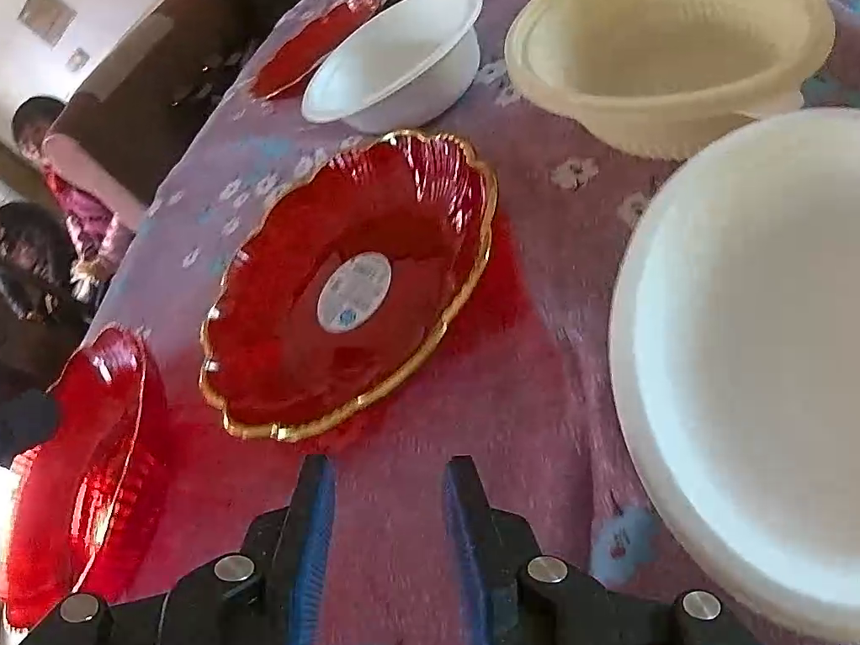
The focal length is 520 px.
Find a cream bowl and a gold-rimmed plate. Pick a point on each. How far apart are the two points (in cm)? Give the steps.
Cream bowl: pixel (670, 40), depth ≈ 20.1 cm
Gold-rimmed plate: pixel (350, 284), depth ≈ 25.6 cm
Gap in the image plane ≈ 20.4 cm
Depth gap = 25.6 - 20.1 = 5.5 cm
Total distance = √(gap in the image plane² + depth gap²) = √(20.4² + 5.5²) = 21.1 cm
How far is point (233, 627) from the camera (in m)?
0.068
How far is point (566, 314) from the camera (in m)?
0.175
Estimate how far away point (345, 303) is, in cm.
25.1
